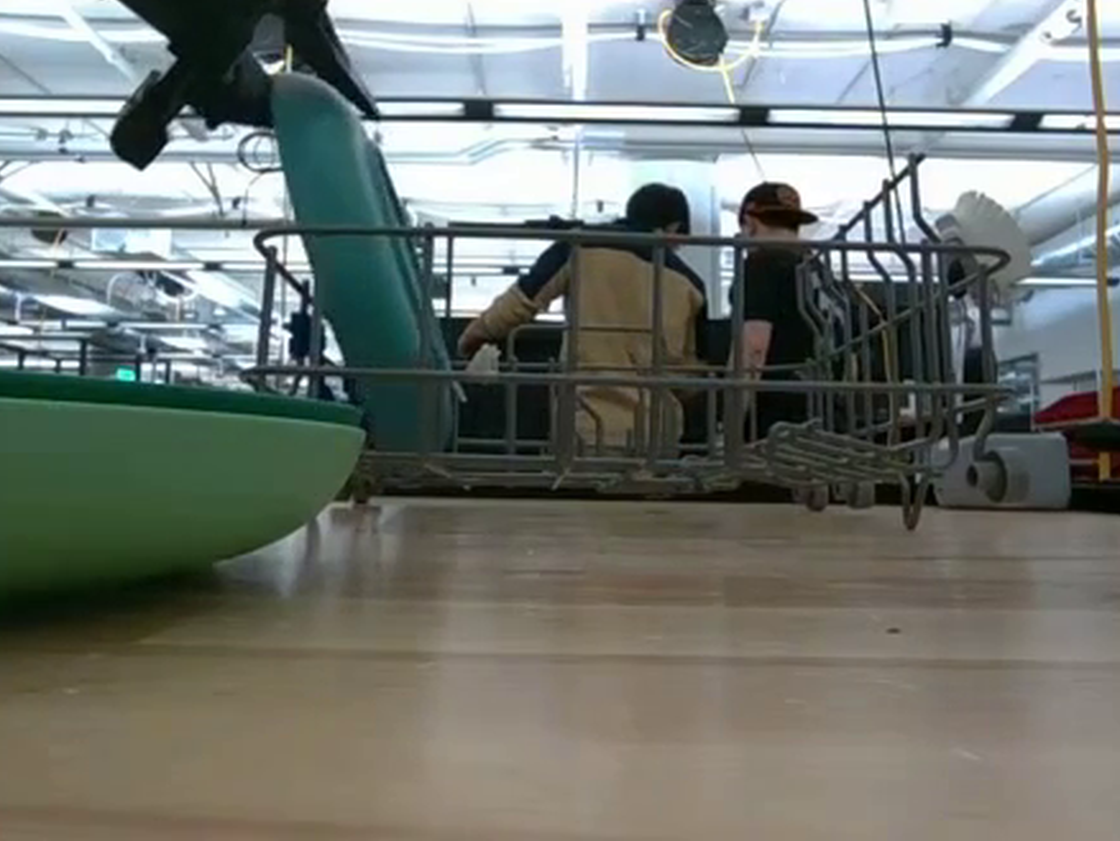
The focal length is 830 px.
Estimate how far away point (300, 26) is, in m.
0.397
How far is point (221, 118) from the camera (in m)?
0.421
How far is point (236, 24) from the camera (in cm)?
40.3
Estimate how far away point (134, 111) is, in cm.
41.6
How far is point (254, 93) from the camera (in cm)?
42.8
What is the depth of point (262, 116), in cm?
42.9
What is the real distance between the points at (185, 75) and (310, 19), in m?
0.081
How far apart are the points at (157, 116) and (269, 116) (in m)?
0.054
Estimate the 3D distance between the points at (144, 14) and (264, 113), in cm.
6.8
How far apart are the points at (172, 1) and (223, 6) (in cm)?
2.2
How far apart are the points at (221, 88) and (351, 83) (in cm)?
6.4
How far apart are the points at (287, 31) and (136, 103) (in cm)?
8.6
